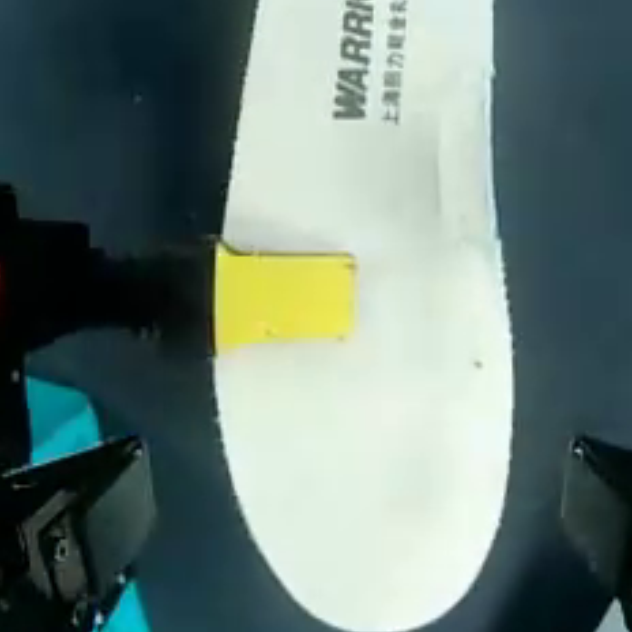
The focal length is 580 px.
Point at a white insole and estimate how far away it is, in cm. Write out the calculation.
Location: (366, 445)
Edges: (224, 238), (497, 238)
Size in the image = 497 - 224 = 273 px
Actual size ≈ 7.2 cm
Distance = focal length · actual size / size in the image = 580 · 7.2 / 273 = 15.3 cm
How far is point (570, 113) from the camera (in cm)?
27.4
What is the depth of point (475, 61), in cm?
14.9
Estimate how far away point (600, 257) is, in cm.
28.8
